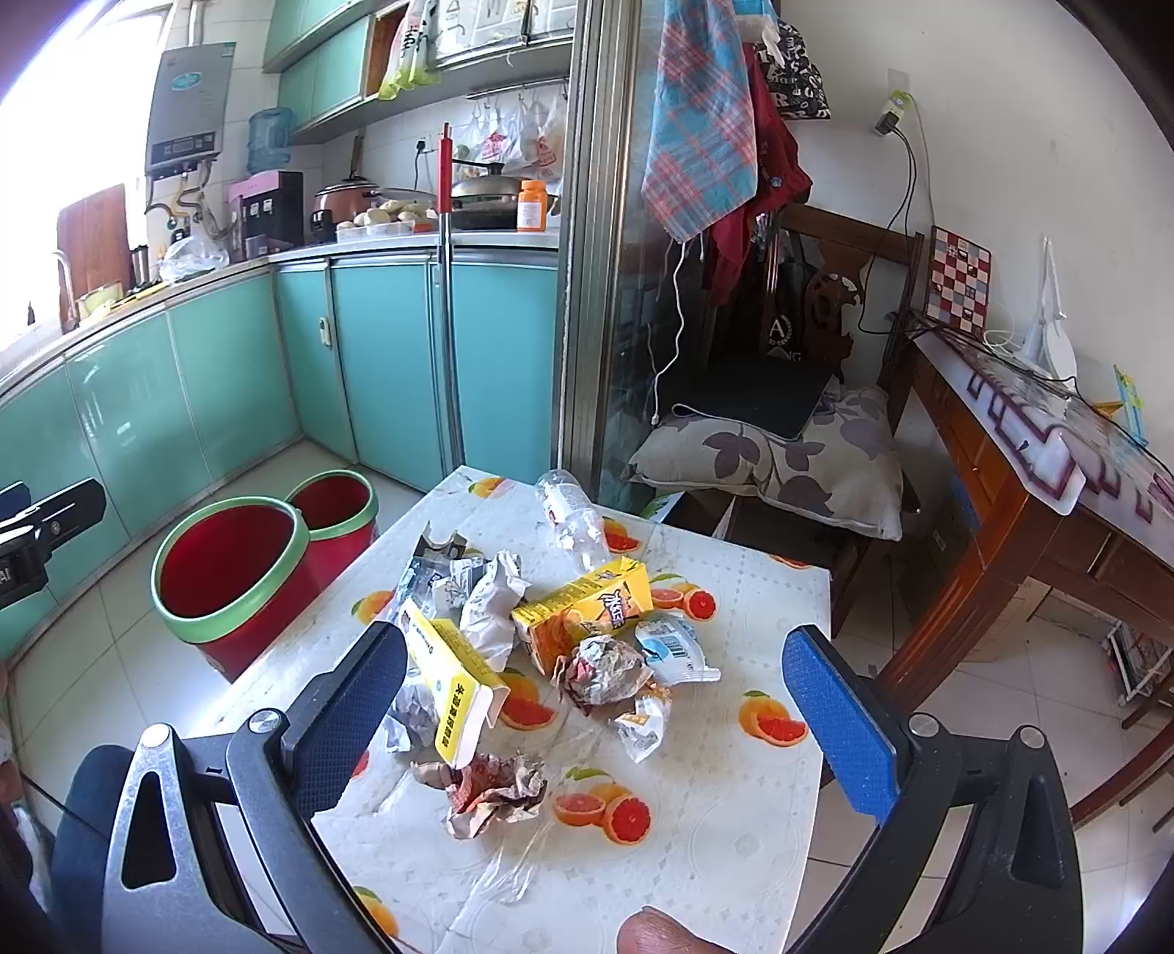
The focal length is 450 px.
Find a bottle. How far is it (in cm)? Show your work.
Location: (577, 521)
Edges: (554, 528), (596, 510)
Span in the image = √((596 - 554)² + (528 - 510)²) = 46 px
Physical span ≈ 5.1 cm
Depth = focal length × physical span / span in the image = 450 × 5.1 / 46 = 49.9 cm
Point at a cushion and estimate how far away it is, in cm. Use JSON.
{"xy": [837, 475], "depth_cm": 68.0}
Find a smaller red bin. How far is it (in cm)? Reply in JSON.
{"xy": [336, 501], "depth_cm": 99.7}
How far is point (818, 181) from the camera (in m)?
0.83
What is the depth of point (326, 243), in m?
1.04
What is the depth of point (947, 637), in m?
0.36
